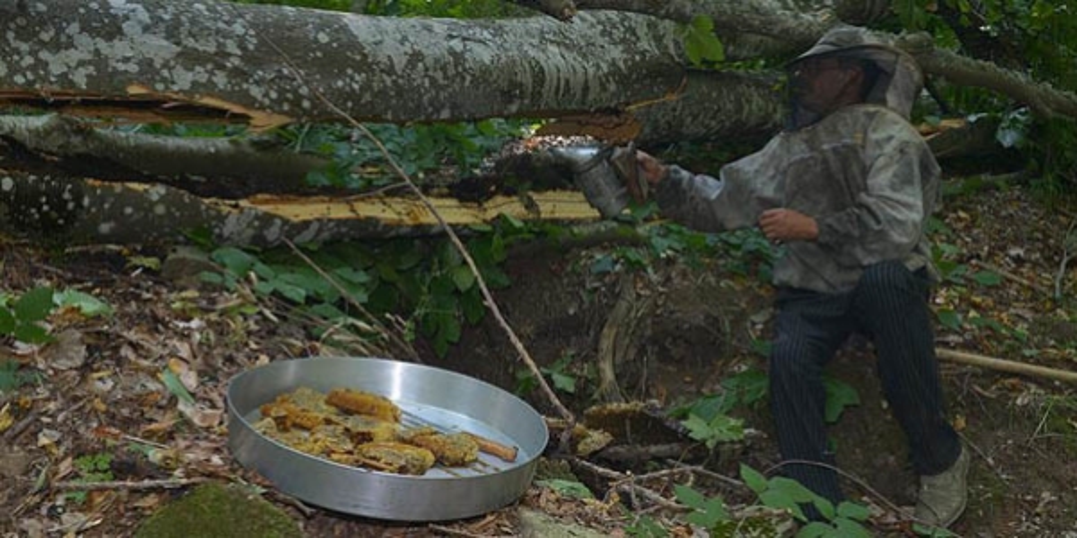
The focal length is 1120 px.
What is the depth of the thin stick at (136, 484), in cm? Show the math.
Edge pixels: (50, 486), (200, 482)
True span: about 37.9 cm
Apparent span = sqrt((200 - 50)^2 + (486 - 482)^2) = 150 px
Distance = focal length * true span / apparent span = 1120 * 37.9 / 150 = 283.0 cm
